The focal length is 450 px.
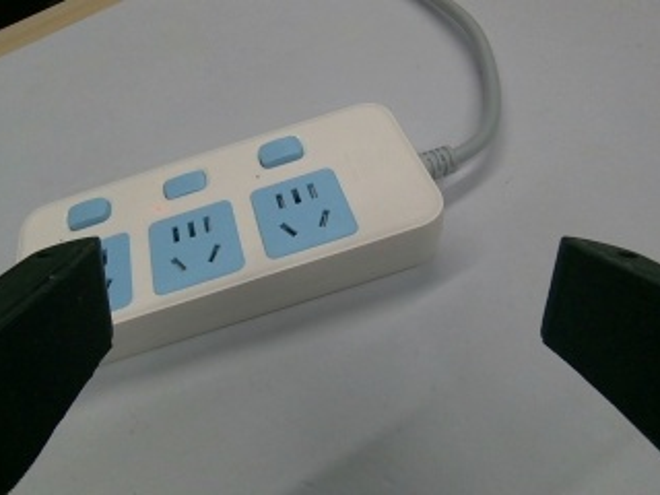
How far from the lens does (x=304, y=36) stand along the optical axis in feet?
0.910

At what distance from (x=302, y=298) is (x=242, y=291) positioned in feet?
0.086

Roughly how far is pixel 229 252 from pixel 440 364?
0.084 metres

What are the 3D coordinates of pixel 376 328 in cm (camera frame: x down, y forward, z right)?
(3.1, 17.0, 1.7)

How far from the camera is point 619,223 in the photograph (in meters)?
0.183

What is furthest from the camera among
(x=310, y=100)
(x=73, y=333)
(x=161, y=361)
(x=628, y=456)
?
(x=310, y=100)

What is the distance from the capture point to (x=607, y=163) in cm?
19.9

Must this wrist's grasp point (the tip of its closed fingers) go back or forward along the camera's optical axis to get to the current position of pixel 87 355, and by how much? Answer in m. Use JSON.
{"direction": "back", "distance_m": 0.035}

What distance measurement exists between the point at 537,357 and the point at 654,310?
0.091 m

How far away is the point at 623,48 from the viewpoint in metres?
0.236

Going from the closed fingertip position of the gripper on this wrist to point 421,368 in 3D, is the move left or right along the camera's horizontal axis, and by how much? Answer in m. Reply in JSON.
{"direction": "right", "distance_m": 0.032}

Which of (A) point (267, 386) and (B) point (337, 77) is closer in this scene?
(A) point (267, 386)

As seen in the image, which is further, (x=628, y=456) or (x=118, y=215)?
(x=118, y=215)

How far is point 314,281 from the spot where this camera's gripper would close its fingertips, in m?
0.052

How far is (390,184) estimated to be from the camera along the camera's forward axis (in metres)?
0.169

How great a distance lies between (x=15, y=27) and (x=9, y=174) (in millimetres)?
236

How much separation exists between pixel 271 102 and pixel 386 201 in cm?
11.9

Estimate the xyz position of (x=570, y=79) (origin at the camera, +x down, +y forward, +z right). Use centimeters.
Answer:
(-8.3, 22.9, 11.7)

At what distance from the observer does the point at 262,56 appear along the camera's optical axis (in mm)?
272

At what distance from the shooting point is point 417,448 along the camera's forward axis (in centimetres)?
14.7

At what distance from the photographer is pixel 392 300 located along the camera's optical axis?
0.176 metres

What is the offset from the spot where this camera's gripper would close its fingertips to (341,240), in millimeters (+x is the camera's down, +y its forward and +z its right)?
(-10, 44, 4)

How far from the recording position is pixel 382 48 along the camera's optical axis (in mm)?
261

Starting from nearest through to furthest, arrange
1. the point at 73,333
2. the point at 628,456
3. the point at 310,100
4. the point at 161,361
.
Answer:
the point at 73,333, the point at 628,456, the point at 161,361, the point at 310,100

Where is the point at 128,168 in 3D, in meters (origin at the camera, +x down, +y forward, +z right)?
(-0.043, 0.233, -0.109)

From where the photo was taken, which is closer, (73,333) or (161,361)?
(73,333)

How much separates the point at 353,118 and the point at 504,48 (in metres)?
0.113
